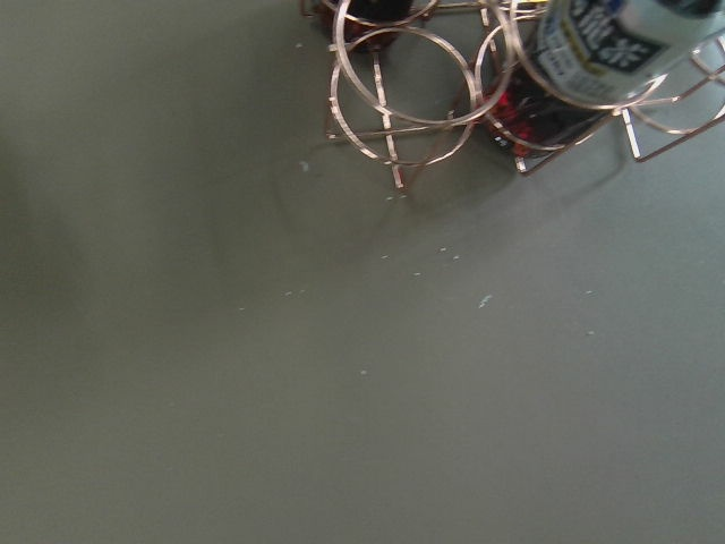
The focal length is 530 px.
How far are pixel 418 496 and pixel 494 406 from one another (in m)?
0.076

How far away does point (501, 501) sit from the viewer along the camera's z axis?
13.43 inches

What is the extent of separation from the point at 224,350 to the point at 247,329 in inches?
0.76

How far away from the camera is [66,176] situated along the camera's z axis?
33.6cm

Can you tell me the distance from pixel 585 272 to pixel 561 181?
0.067 metres

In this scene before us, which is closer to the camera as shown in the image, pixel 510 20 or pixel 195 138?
pixel 510 20

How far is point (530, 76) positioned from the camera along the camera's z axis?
11.09 inches

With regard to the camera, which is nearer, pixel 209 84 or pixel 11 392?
pixel 11 392

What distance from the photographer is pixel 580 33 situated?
0.236 m

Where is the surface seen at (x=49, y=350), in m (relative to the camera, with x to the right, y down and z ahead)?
(-0.192, 0.046, 0.322)

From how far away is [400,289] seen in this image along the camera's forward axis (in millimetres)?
352

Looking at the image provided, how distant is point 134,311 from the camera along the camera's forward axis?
33.1 cm

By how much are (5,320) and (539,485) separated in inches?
13.92

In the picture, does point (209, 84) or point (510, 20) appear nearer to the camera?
point (510, 20)

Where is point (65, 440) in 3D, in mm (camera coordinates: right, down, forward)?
(-180, 100, 317)

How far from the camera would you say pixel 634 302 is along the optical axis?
37.2 cm

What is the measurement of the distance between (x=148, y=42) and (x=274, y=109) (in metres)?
0.095

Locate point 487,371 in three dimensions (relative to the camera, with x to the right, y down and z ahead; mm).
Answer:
(83, 64, 351)

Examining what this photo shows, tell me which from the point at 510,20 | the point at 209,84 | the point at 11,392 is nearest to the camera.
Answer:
the point at 510,20

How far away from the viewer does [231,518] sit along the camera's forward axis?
32.2cm

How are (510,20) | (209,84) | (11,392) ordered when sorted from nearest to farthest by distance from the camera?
(510,20) < (11,392) < (209,84)

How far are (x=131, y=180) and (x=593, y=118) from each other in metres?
0.282

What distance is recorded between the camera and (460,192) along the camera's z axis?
14.43 inches
